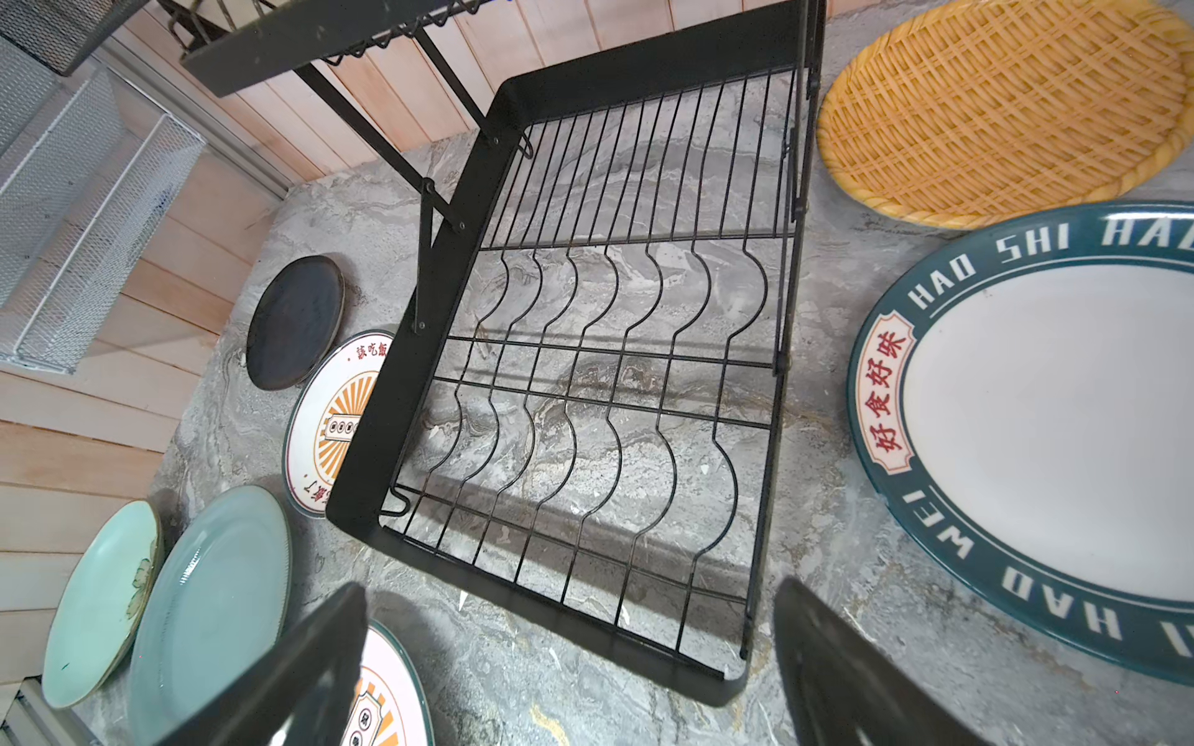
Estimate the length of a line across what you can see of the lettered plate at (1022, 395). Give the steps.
True size ~ 18.9 cm
Edges: (1020, 219), (1020, 619)
Size in pixels = 619 - 219 = 400 px
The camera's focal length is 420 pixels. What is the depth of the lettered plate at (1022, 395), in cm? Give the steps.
Distance from the camera = focal length * true size / size in pixels = 420 * 18.9 / 400 = 19.8 cm
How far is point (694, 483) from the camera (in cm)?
26.9
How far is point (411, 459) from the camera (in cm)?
38.2
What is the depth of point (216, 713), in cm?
5.4
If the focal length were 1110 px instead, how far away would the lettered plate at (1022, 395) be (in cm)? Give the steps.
Distance from the camera = focal length * true size / size in pixels = 1110 * 18.9 / 400 = 52.4 cm
